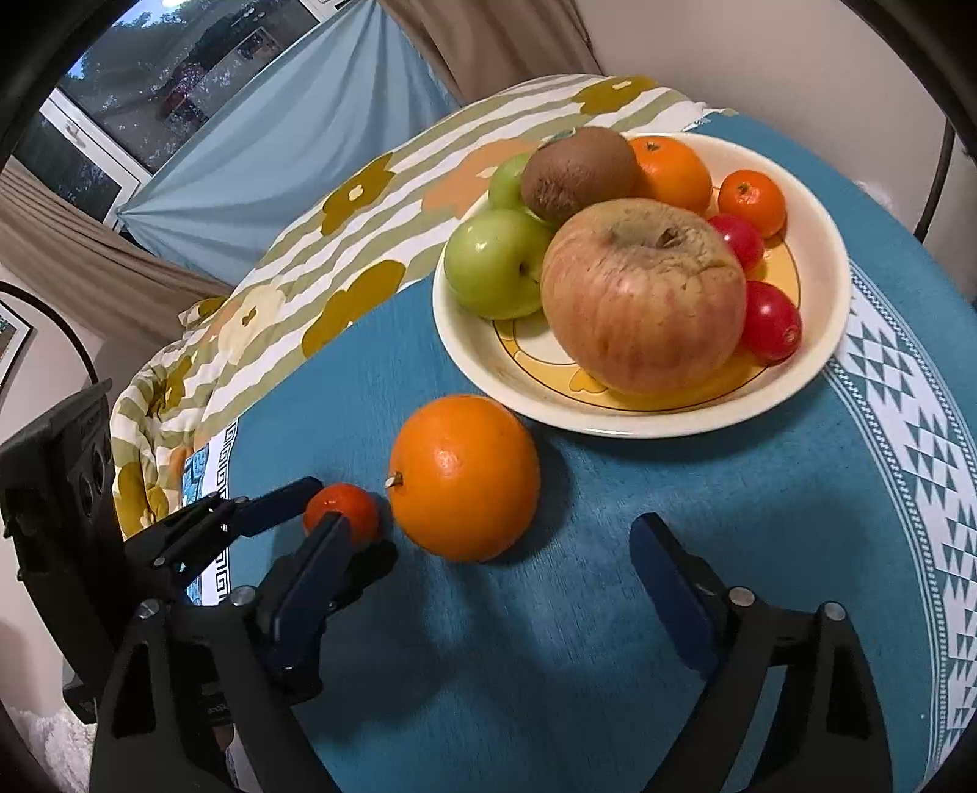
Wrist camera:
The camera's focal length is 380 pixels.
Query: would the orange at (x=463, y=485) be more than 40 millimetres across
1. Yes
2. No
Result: 1
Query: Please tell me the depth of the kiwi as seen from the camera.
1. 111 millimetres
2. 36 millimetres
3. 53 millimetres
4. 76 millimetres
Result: 1
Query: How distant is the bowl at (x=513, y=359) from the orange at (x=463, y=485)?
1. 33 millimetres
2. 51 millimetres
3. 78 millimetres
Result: 3
